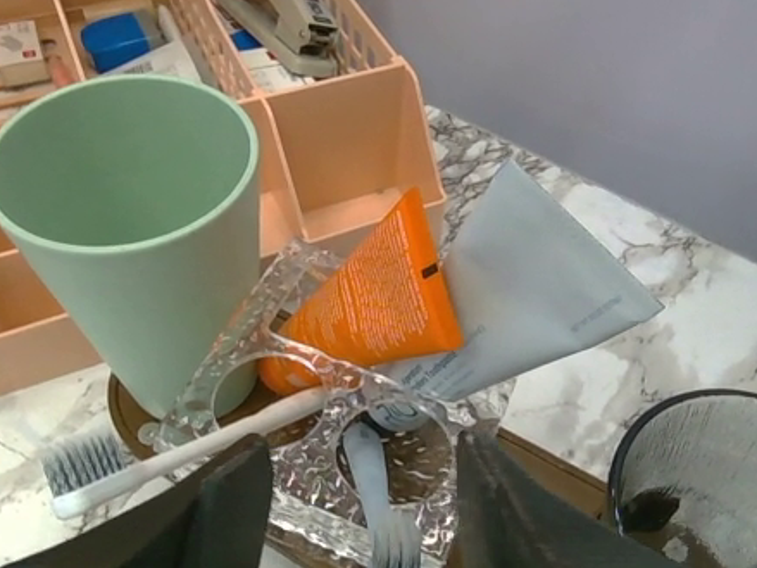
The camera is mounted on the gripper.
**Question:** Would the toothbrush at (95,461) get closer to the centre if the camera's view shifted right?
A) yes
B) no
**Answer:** B

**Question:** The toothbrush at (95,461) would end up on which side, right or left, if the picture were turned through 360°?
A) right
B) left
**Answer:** B

